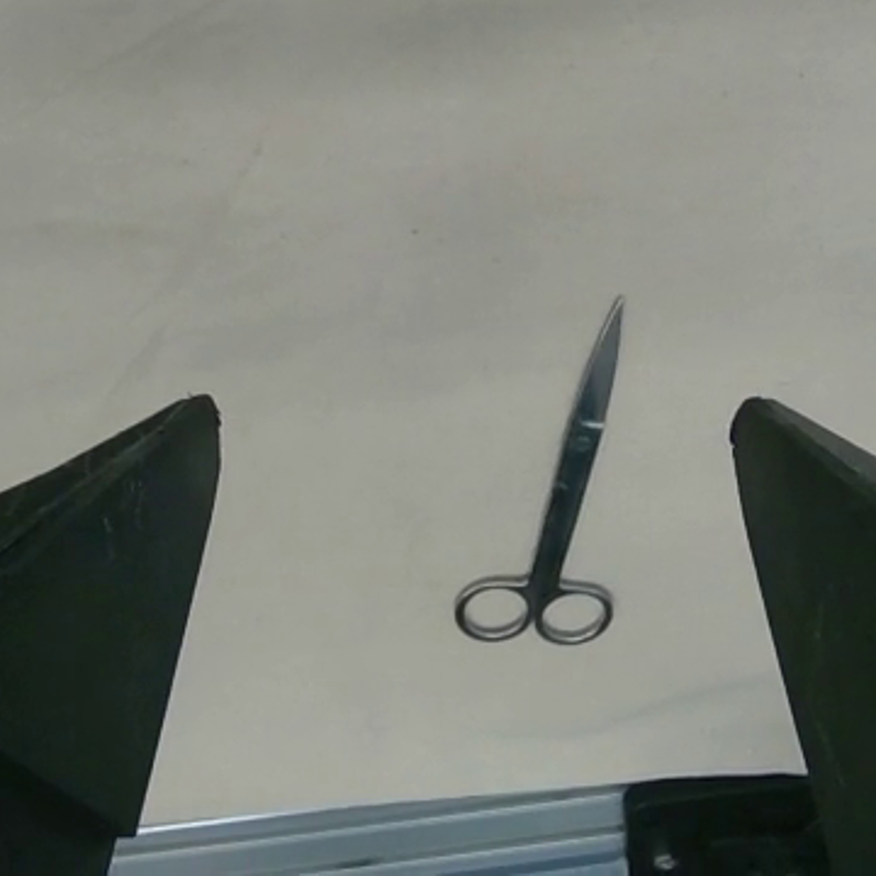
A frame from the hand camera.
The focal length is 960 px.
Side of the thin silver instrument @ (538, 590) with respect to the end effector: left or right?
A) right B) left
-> A
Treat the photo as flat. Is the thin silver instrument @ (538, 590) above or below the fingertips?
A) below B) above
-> A
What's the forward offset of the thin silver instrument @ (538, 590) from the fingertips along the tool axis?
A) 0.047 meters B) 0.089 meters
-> A
